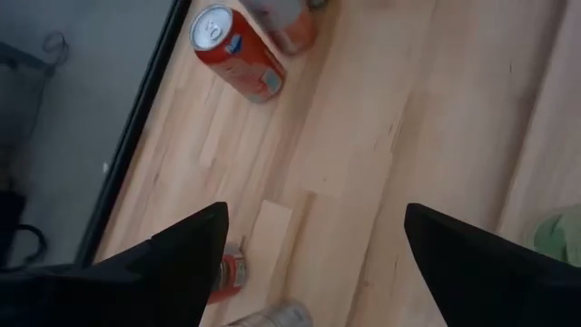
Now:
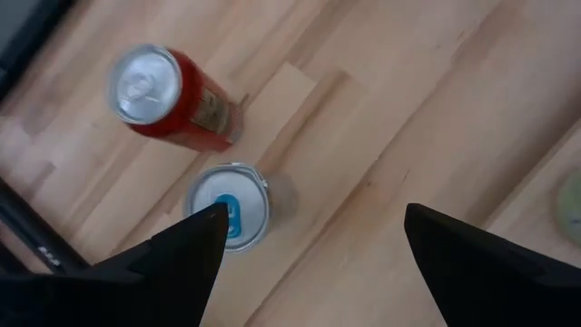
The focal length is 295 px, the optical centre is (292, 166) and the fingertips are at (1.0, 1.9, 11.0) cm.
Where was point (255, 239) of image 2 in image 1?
out of view
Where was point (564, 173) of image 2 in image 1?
[524, 224]
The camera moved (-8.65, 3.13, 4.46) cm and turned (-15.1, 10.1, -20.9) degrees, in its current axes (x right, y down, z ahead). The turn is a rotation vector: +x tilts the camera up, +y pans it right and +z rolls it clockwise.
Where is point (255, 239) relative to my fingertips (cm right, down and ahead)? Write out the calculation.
In image 1: out of view, so can't triangulate
Estimated depth ≈ 16.5 cm
Right of the camera = (x − centre x) × depth ÷ focal length = (255 − 292) × 16.5 ÷ 295 = -2.1 cm
Down from the camera = (y − centre y) × depth ÷ focal length = (239 − 166) × 16.5 ÷ 295 = 4.1 cm
Offset = (right, down, depth) − fingertips = (-2.1, 4.1, 16.5) − (1.0, 1.9, 11.0) = (-3.1, 2.2, 5.5) cm
Between the fingers? no
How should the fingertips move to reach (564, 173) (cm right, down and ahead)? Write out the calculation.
In image 1: (524, 224)
Lens distortion: small
Corrected for the turn = (524, 224) rotated by (15.1, -10.1, 20.9) degrees = (426, 204)
Disparity in x = 426 − 564 = -138 px
Pixels from centre = 426 − 292 = 134 px
Depth = (focal length × move right − pixels from centre × move ahead) ÷ disparity = (295 × (-8.65) − 134 × 4.46) ÷ (-138) = (-2551.75 − 597.64) ÷ (-138) = -3149.39 ÷ (-138) = 22.8 cm
Right of the camera ≈ 21.3 cm
Down from the camera ≈ 0.5 cm
Offset = (right, down, depth) − fingertips = (21.3, 0.5, 22.8) − (1.0, 1.9, 11.0) = (20.3, -1.4, 11.8) cm
Between the fingers? no
